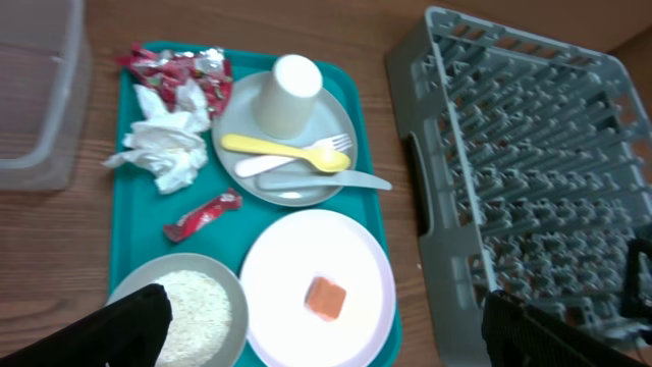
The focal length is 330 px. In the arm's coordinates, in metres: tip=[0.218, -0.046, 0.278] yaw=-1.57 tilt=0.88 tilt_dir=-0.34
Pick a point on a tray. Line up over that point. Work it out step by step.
Tray: pixel (146, 210)
Going straight down, the gripper lands at: (220, 304)
Offset right in the picture ≈ -0.086 m
Offset up in the picture ≈ 0.092 m
Picture right, in the arm's axes = (cos(yaw), sin(yaw)) = (cos(-1.57), sin(-1.57)) = (0.001, -1.000)
Picture up, in the arm's axes = (-sin(yaw), cos(yaw)) = (1.000, 0.001)
Move = offset right × picture right + offset up × picture up = -0.086 × (0.001, -1.000) + 0.092 × (1.000, 0.001) = (0.092, 0.086) m
Goal = tip + move = (0.218, -0.046) + (0.092, 0.086) = (0.310, 0.040) m
Distance to move = √(0.092² + 0.086²) = 0.126 m
Lined up before the move (within 0.02 m)? 0.126 ≥ 0.02, so no
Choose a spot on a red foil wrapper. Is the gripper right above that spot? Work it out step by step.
Red foil wrapper: pixel (227, 202)
Going straight down, the gripper lands at: (220, 304)
Offset right in the picture ≈ -0.006 m (measured parallel to the ground, though from here the point appears right of the landing spot)
Offset up in the picture ≈ 0.107 m
Picture right, in the arm's axes = (cos(yaw), sin(yaw)) = (cos(-1.57), sin(-1.57)) = (0.001, -1.000)
Picture up, in the arm's axes = (-sin(yaw), cos(yaw)) = (1.000, 0.001)
Move = offset right × picture right + offset up × picture up = -0.006 × (0.001, -1.000) + 0.107 × (1.000, 0.001) = (0.107, 0.006) m
Goal = tip + move = (0.218, -0.046) + (0.107, 0.006) = (0.325, -0.040) m
Distance to move = √(0.107² + 0.006²) = 0.107 m
Lined up (within 0.02 m)? 0.107 ≥ 0.02, so no
